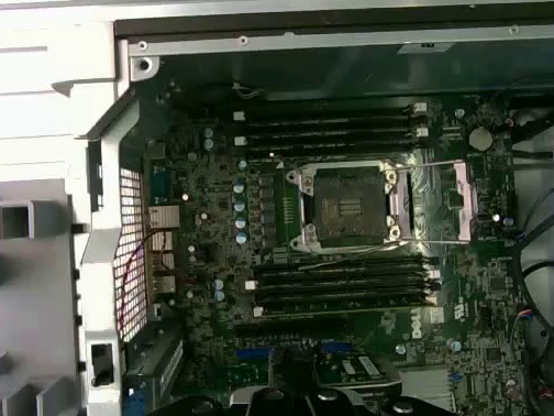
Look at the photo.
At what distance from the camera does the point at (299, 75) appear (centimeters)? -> I'd estimate 28.6cm.
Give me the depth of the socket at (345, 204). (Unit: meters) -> 0.364m.
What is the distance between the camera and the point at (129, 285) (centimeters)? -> Looks like 26.3cm.
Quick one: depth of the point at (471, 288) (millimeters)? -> That's 371mm.
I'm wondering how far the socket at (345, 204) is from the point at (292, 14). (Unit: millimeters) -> About 184mm apart.
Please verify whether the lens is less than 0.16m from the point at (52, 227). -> No
